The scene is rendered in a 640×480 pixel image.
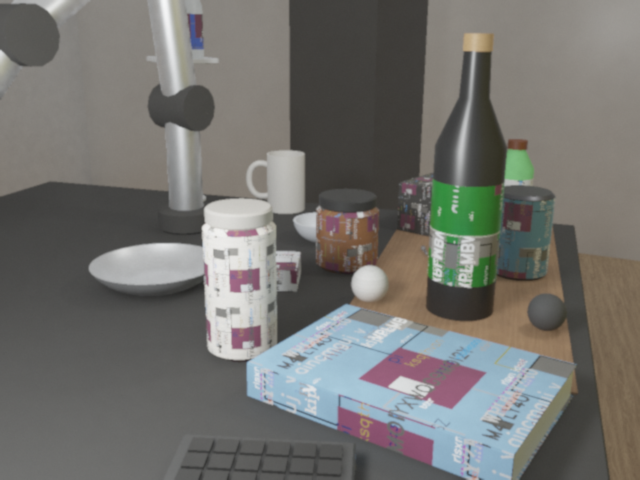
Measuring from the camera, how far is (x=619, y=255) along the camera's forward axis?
3.376 metres

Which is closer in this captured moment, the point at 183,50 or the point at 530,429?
the point at 530,429

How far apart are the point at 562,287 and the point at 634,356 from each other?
1724mm

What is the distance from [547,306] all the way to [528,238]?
0.161 meters

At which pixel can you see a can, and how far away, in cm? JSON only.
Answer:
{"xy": [525, 232], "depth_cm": 85.3}

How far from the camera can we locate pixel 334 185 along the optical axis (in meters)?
1.979

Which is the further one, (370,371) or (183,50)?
(183,50)

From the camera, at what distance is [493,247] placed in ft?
2.425

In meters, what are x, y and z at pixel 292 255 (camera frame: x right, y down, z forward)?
(-0.035, 0.020, 0.883)

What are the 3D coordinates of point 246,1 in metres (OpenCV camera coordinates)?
(-0.412, -1.337, 3.870)

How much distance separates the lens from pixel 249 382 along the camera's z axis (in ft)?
1.947

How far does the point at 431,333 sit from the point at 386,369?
87 mm

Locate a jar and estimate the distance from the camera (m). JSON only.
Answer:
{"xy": [346, 230], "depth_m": 0.872}

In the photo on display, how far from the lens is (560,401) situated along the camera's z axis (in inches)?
22.45

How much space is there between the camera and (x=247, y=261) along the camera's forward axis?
0.627m

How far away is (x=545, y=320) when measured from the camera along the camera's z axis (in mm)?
712

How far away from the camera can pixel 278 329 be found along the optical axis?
735 millimetres

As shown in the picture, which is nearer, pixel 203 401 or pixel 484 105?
pixel 203 401

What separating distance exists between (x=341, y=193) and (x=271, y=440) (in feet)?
1.482
